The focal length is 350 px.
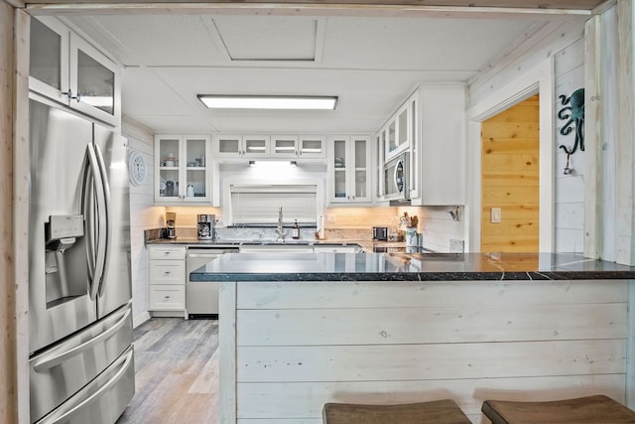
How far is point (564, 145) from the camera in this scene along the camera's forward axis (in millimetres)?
1734

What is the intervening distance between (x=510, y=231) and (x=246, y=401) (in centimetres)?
222

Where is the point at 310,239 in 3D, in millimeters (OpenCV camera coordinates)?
(-96, 359, 4527)

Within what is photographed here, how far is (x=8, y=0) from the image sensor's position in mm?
1331

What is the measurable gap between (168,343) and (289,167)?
2.43 metres

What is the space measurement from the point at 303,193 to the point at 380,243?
1249mm

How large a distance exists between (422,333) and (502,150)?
6.22 feet

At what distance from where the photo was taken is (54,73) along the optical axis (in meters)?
1.71

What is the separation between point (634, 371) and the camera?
131 centimetres

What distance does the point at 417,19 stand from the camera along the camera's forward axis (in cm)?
179

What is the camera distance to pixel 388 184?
3.66 m

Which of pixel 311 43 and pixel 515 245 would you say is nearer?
pixel 311 43

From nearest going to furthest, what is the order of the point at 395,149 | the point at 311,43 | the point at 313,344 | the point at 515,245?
1. the point at 313,344
2. the point at 311,43
3. the point at 515,245
4. the point at 395,149

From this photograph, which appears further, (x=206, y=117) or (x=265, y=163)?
(x=265, y=163)

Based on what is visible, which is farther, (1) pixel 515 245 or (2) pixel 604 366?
(1) pixel 515 245

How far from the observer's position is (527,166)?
2.65 meters

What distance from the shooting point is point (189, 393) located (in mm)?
2471

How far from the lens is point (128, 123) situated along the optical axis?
382 centimetres

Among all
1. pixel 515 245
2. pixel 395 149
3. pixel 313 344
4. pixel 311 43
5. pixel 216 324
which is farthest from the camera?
pixel 216 324

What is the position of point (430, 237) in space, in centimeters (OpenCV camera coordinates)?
(113, 26, 352)

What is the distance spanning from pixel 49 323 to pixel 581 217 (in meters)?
2.45

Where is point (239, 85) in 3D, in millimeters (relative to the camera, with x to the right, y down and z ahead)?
(-603, -976, 2717)

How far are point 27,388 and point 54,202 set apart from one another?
0.77m
